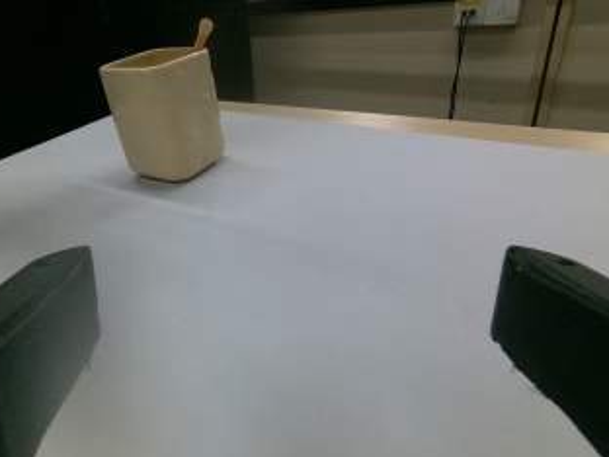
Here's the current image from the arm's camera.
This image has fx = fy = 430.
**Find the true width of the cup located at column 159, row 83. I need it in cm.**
I'd say 9.8 centimeters.

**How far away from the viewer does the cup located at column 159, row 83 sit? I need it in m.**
Its depth is about 0.357 meters.

